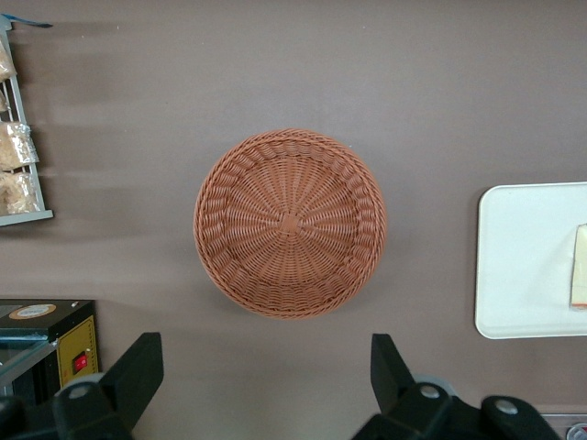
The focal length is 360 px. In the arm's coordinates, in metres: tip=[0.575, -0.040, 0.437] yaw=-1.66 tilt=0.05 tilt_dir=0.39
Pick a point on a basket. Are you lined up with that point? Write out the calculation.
Basket: pixel (289, 223)
Going straight down, the gripper lands at: (293, 226)
Gap right in the picture: about -0.007 m
Gap up in the picture: about 0.005 m
Picture right, in the arm's axes = (cos(yaw), sin(yaw)) = (cos(-1.66), sin(-1.66)) = (-0.089, -0.996)
Picture up, in the arm's axes = (-sin(yaw), cos(yaw)) = (0.996, -0.089)
Move = gap right * picture right + gap up * picture up = -0.007 * (-0.089, -0.996) + 0.005 * (0.996, -0.089) = (0.006, 0.007) m
New position = tip + move = (0.575, -0.040) + (0.006, 0.007) = (0.581, -0.033) m
Length of the move = sqrt(0.006^2 + 0.007^2) = 0.009 m
Lined up (within 0.02 m)? 0.009 < 0.02, so yes
